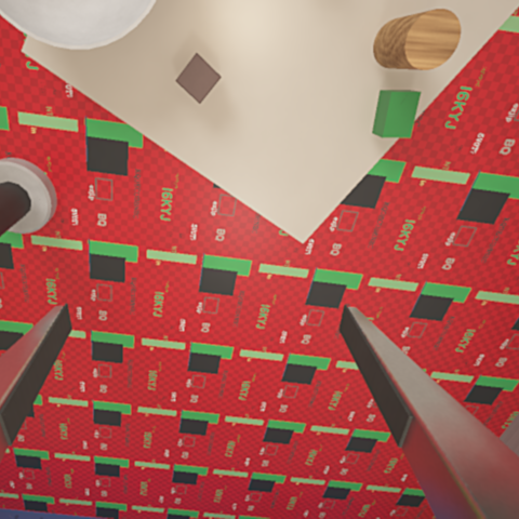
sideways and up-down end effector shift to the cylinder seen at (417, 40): 7.0 inches to the right and 3.6 inches up.
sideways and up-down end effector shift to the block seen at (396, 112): 7.6 inches to the right and 1.2 inches up.
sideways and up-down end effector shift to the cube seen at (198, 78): 0.3 inches to the left and 2.5 inches up.
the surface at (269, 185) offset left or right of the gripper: 3.0 inches to the right.
